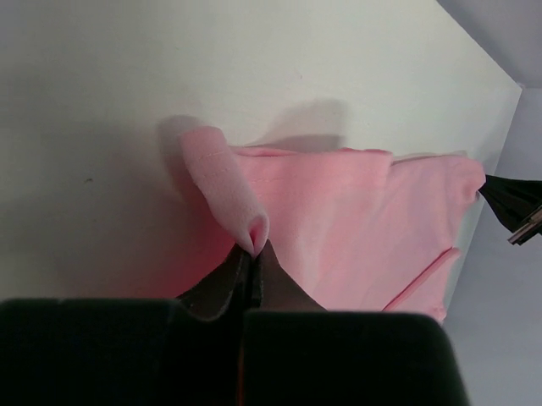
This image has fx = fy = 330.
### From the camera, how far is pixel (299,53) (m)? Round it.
It's 0.16 m away.

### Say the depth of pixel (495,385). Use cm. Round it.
About 72 cm from the camera.

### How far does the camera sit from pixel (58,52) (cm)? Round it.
10 cm from the camera.

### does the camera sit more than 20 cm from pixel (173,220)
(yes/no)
No

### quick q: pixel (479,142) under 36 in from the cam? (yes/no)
Yes

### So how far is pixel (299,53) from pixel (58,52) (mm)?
Approximately 107 mm.

